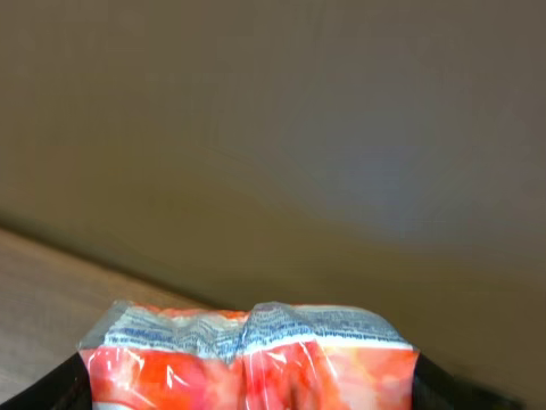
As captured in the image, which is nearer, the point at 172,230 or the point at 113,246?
the point at 172,230

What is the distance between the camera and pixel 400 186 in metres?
0.193

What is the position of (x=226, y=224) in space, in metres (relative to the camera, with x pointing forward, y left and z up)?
(0.254, 0.032, -0.014)

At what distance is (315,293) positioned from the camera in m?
0.278

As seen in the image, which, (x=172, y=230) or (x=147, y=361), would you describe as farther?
(x=172, y=230)

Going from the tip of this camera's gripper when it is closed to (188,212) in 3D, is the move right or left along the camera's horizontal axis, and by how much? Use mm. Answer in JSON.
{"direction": "left", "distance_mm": 54}

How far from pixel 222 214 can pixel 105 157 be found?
0.289 feet

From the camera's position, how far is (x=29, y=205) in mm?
313

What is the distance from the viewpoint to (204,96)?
0.615ft

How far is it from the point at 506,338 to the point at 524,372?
0.137ft

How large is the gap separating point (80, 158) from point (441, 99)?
226mm

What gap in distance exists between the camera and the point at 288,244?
249 millimetres

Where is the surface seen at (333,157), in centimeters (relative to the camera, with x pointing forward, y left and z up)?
(19.2, -3.1, 2.4)

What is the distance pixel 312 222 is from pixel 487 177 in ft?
0.313

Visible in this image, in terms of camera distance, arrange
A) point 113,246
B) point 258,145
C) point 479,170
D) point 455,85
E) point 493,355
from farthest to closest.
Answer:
point 113,246 > point 493,355 > point 258,145 > point 479,170 > point 455,85

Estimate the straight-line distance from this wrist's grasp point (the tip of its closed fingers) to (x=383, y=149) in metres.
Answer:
0.121

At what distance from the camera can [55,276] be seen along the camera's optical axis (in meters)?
0.308

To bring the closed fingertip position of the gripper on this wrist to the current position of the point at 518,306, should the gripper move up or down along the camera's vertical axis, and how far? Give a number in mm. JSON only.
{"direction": "down", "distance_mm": 26}

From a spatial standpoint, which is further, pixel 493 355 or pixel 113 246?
pixel 113 246

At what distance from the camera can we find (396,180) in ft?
0.629

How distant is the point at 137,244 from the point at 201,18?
204mm

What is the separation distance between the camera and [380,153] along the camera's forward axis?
0.183m

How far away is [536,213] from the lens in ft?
0.595

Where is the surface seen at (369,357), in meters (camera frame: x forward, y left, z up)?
(0.080, -0.021, -0.033)

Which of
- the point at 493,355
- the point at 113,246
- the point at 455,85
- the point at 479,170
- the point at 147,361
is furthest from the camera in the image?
the point at 113,246

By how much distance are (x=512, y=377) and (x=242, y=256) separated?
0.212m

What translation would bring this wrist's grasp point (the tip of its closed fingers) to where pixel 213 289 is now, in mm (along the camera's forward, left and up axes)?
(221, 46, -38)
